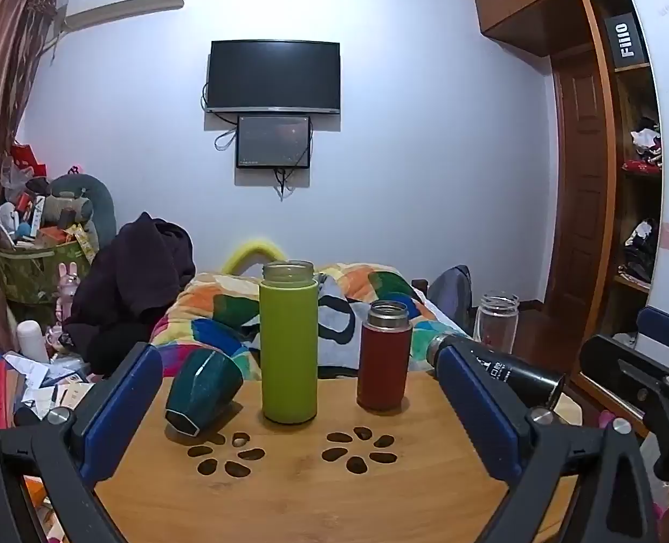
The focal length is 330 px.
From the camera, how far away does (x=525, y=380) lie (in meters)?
0.342

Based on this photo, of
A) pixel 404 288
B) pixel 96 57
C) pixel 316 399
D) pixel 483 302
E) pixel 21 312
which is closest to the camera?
pixel 316 399

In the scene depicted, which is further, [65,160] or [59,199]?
[65,160]

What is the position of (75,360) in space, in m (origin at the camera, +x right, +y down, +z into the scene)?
(-0.735, 0.273, 0.715)

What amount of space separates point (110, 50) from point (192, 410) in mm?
2221

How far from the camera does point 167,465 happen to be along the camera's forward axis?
0.253 m

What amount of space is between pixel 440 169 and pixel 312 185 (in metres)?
0.825

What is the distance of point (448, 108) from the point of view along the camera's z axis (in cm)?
187.5

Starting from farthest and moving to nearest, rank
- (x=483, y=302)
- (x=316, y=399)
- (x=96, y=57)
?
(x=96, y=57), (x=483, y=302), (x=316, y=399)

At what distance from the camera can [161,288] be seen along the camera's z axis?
909 mm

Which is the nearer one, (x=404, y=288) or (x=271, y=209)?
(x=404, y=288)

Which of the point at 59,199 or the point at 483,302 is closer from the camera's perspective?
the point at 483,302

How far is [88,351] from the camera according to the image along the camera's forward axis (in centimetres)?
70.3

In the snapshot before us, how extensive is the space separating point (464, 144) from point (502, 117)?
43.3 cm

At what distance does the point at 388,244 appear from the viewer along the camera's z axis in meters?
2.023

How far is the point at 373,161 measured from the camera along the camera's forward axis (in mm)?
1874

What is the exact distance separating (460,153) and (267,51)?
135.1 cm

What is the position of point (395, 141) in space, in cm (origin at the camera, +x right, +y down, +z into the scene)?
(37.9, -77.1, 186.7)

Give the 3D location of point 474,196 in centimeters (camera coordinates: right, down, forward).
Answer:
(95.5, -48.6, 206.0)

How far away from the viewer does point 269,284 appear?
1.087 ft

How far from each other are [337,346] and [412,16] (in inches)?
84.66

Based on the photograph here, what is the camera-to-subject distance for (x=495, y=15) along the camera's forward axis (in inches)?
61.54

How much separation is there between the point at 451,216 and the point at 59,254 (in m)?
2.286
